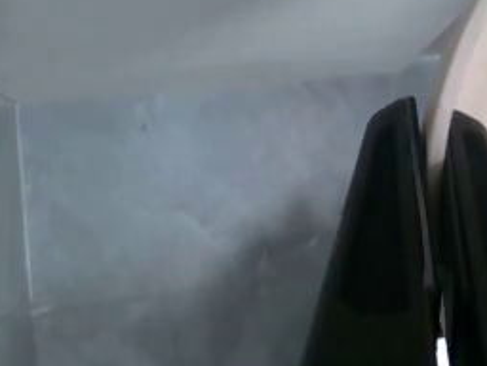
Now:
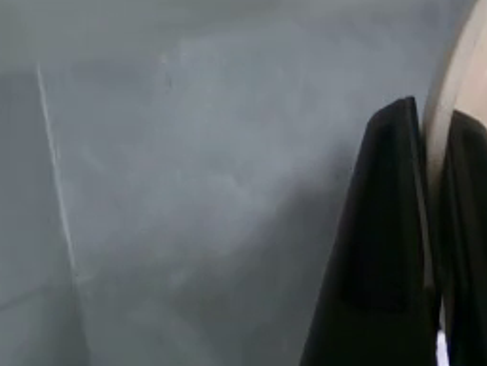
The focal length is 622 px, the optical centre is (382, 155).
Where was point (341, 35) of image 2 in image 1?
[304, 96]
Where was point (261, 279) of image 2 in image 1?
[216, 315]
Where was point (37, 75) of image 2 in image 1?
[13, 113]
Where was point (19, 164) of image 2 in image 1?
out of view
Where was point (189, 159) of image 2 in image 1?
[156, 200]
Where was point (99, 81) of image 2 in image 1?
[75, 122]
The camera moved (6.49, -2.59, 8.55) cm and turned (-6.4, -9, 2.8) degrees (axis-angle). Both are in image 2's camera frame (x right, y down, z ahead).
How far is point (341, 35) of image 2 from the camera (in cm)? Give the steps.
In image 1: (304, 96)
Lens distortion: small
Without the rotation = (304, 96) rotated by (6.4, 9, -2.8) degrees = (397, 27)
Shift in x = 397 - 341 = 56 px
Pixels from centre = 397 - 382 = 15 px
Depth = (focal length * move right - pixels from centre * move ahead) / shift = (622 * 6.49 - 15 * 8.55) / 56 = (4036.78 - 128.25) / 56 = 3908.53 / 56 = 69.8 cm
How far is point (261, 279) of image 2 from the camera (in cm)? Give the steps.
In image 1: (216, 315)
Lens distortion: small
Without the rotation = (216, 315) rotated by (6.4, 9, -2.8) degrees = (326, 244)
Shift in x = 326 - 261 = 65 px
Pixels from centre = 326 - 382 = -56 px
Depth = (focal length * move right - pixels from centre * move ahead) / shift = (622 * 6.49 - (-56) * 8.55) / 65 = (4036.78 - (-478.8)) / 65 = 4515.58 / 65 = 69.5 cm
